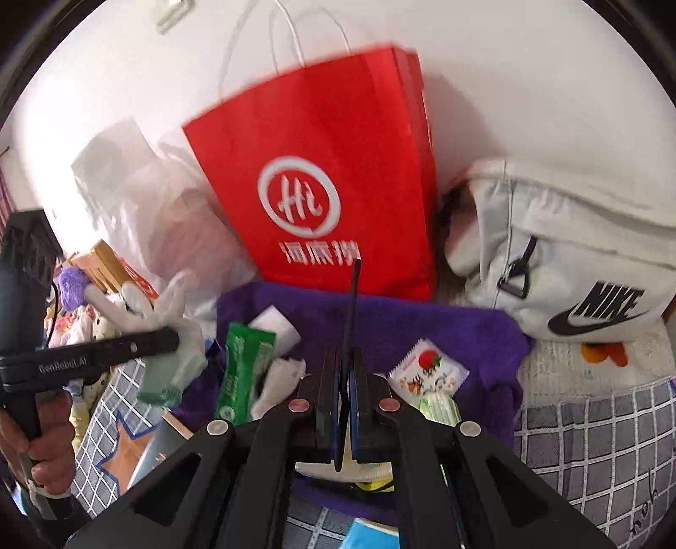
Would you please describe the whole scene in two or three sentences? A black gripper extends over a purple cloth scattered with small items, including a green packet and a white sachet with a strawberry on it, all on grey checked fabric. Behind the cloth are a white plastic bag, a red paper bag with white lettering and a pale Nike bag, set against a white wall. On the left, a hand holds another black gripper near something white and crumpled.
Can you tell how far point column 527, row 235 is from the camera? 7.3 inches.
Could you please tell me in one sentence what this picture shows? It shows a gripper reaching over a purple cloth with small packets and other items on it, with bags standing behind it against a white wall.
